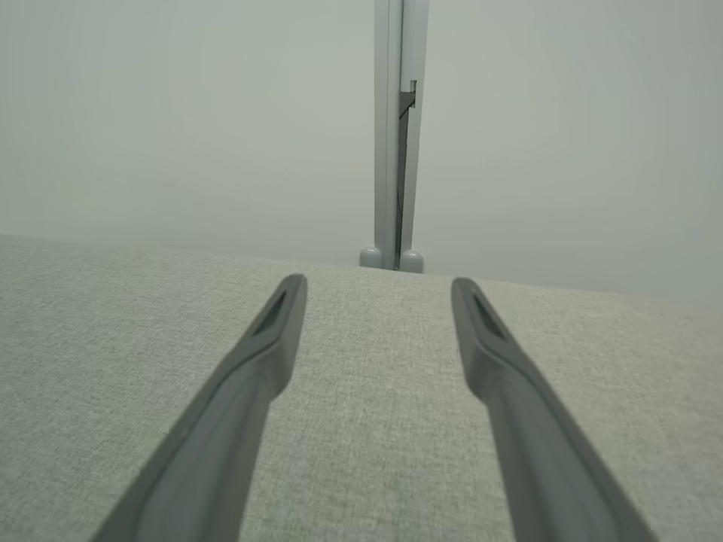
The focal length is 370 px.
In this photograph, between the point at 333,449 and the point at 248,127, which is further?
the point at 248,127

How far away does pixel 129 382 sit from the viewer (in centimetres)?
20.5

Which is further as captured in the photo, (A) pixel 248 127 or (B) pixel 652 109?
(A) pixel 248 127

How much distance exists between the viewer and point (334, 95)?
1.715ft

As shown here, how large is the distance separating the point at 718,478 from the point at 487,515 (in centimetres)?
11.2

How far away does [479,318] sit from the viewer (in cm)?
8.9

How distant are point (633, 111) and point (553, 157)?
10.7cm

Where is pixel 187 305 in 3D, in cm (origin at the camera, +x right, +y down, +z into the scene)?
(-12.8, 2.5, 27.5)

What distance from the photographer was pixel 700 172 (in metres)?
0.450

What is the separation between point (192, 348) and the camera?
231 millimetres

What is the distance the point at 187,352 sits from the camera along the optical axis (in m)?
0.227

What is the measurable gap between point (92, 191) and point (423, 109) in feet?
2.102

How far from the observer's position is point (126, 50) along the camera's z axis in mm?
562

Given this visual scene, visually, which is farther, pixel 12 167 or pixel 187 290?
pixel 12 167

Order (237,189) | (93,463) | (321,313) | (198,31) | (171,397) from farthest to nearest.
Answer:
(237,189), (198,31), (321,313), (171,397), (93,463)

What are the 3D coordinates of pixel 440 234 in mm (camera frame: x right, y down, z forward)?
(128, -60, 590)

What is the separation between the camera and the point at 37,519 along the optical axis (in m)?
0.143

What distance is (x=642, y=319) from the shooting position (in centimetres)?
26.5

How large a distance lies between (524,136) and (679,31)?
0.203 m

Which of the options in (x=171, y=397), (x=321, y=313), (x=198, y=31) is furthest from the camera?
(x=198, y=31)

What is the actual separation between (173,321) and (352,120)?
39.3cm

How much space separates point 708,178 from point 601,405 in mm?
467

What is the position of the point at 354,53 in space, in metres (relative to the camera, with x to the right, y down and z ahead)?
(-0.010, -0.294, 0.490)
